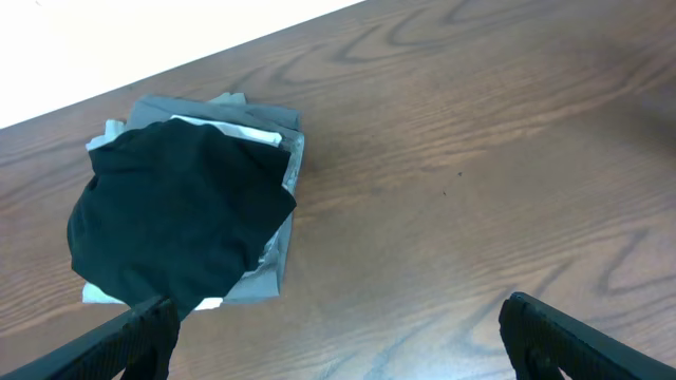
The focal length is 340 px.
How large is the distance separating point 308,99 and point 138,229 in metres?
0.332

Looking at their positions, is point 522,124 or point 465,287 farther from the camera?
point 522,124

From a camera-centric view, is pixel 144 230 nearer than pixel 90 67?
Yes

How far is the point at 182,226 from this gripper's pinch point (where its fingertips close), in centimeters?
27.2

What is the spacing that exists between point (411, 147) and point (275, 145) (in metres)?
0.202

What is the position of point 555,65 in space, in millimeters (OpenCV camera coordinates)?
(341, -198, 541)

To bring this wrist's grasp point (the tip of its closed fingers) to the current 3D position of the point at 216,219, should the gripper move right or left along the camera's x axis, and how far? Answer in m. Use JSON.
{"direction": "left", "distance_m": 0.120}

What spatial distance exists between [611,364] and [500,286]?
0.421 metres

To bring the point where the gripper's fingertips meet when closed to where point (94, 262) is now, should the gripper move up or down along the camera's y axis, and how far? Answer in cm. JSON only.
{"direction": "down", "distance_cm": 3.1}

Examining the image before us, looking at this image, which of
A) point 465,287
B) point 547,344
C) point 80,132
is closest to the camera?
point 547,344

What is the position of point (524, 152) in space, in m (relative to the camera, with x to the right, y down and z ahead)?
(0.267, -0.055, 0.496)

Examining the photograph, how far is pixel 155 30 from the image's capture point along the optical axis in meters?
0.529

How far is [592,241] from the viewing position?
0.447 m

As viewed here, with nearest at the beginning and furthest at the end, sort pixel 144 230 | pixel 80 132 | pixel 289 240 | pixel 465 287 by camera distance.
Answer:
pixel 144 230, pixel 465 287, pixel 289 240, pixel 80 132

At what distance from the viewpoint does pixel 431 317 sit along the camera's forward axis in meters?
0.433

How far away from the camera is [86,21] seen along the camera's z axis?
0.482 metres

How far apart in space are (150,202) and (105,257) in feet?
0.198

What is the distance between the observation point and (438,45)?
1.874ft

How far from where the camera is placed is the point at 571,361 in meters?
0.069

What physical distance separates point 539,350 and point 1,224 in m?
0.724

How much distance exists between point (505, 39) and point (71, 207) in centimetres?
74.5

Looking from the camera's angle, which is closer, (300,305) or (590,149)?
(300,305)

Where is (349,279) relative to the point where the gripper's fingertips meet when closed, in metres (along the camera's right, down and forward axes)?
(0.012, 0.085, 0.362)

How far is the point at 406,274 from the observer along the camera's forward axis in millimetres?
453

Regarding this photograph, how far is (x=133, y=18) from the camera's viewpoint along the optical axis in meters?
0.503

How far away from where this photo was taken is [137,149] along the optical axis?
0.347 meters

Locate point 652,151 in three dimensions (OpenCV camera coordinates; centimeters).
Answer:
(44.1, -5.5, 48.1)
